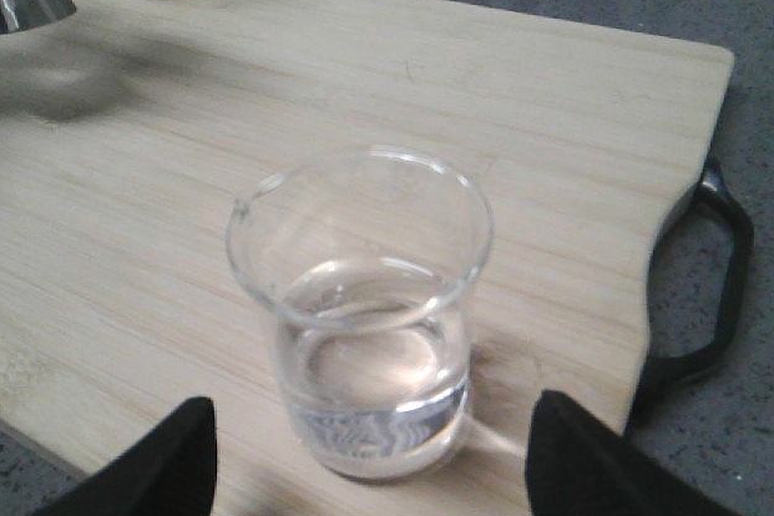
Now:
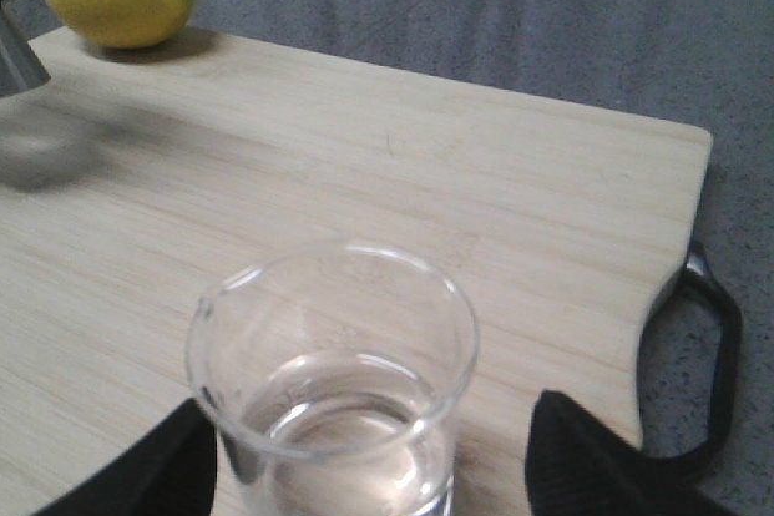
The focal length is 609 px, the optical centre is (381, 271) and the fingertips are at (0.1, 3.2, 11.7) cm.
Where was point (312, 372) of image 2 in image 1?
[340, 277]
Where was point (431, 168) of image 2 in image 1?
[451, 93]
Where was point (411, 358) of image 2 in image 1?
[429, 257]
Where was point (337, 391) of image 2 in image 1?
[362, 296]
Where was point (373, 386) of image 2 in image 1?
[394, 290]
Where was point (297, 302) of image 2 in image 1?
[325, 208]
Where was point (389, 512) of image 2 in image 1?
[408, 394]
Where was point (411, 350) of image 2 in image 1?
[429, 250]
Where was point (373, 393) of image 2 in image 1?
[394, 296]
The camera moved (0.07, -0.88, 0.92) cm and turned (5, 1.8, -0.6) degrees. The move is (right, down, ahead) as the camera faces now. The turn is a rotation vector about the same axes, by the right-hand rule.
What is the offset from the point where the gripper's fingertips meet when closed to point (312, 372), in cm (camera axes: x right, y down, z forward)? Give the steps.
Same point in image 1: (340, 277)
Lens distortion: small
Corrected for the turn = (340, 277) rotated by (-5, -1.8, 0.6) degrees = (320, 330)
Disparity in y = 330 - 372 = -42 px
Pixels from centre = 330 - 271 = 59 px
Depth = (focal length * move down - pixels from centre * move ahead) / disparity = (609 * (-0.88) - 59 * 0.92) / (-42) = (-535.92 - 54.28) / (-42) = -590.2 / (-42) = 14.1 cm
Right of the camera = (x - centre x) * depth / focal length = (312 - 381) * 14.1 / 609 = -1.6 cm
Down from the camera = (y - centre y) * depth / focal length = (372 - 271) * 14.1 / 609 = 2.3 cm
Offset = (right, down, depth) - fingertips = (-1.6, 2.3, 14.1) - (0.1, 3.2, 11.7) = (-1.7, -0.9, 2.4) cm
Would closing now pinch that exact spot? no
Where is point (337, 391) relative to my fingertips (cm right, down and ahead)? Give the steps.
Same point in image 1: (362, 296)
Lens distortion: small
Corrected for the turn = (362, 296) rotated by (-5, -1.8, 0.6) degrees = (342, 349)
Disparity in y = 349 - 391 = -42 px
Pixels from centre = 349 - 271 = 78 px
Depth = (focal length * move down - pixels from centre * move ahead) / disparity = (609 * (-0.88) - 78 * 0.92) / (-42) = (-535.92 - 71.76) / (-42) = -607.68 / (-42) = 14.5 cm
Right of the camera = (x - centre x) * depth / focal length = (337 - 381) * 14.5 / 609 = -1.0 cm
Down from the camera = (y - centre y) * depth / focal length = (391 - 271) * 14.5 / 609 = 2.9 cm
Offset = (right, down, depth) - fingertips = (-1.0, 2.9, 14.5) - (0.1, 3.2, 11.7) = (-1.1, -0.3, 2.8) cm
Would closing now pinch that exact spot? no
